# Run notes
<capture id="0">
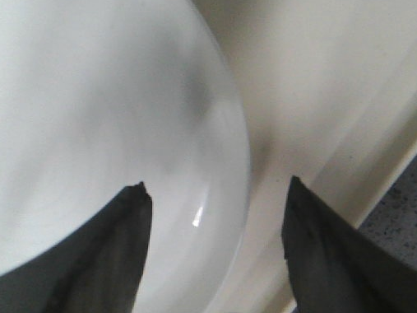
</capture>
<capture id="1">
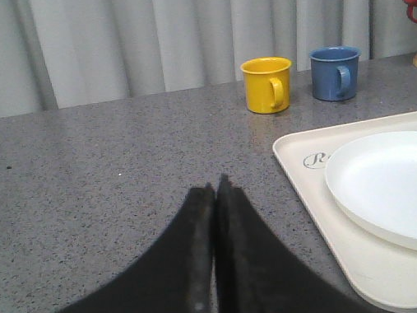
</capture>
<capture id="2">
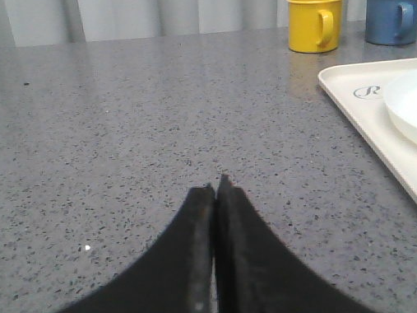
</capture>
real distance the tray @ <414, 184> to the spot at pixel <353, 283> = 4 inches
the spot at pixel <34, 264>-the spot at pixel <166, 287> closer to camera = The spot at pixel <166, 287>
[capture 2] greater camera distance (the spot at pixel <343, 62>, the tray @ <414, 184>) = The spot at pixel <343, 62>
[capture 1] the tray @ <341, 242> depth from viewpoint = 14 inches
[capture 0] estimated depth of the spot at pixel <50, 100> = 6 inches
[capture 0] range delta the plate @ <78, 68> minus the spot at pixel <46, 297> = 3 inches
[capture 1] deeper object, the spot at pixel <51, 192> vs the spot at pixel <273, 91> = The spot at pixel <273, 91>
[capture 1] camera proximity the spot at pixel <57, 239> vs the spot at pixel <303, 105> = The spot at pixel <57, 239>
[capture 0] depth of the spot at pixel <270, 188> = 6 inches
